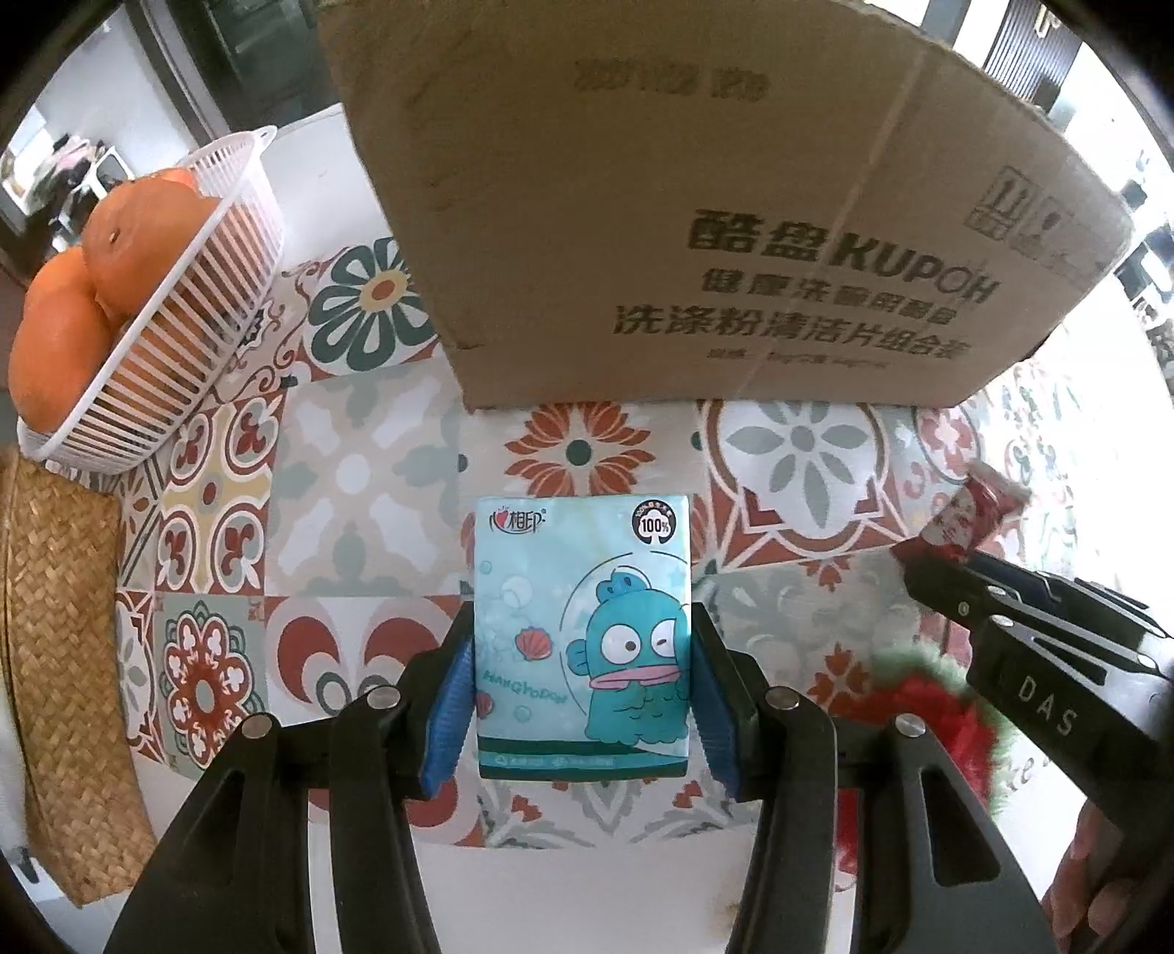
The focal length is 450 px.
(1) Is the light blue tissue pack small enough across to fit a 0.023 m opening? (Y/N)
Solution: N
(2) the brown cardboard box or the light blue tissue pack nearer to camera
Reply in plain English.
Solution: Looks like the brown cardboard box.
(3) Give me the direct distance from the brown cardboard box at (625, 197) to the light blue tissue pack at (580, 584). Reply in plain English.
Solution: It's about 0.084 m.
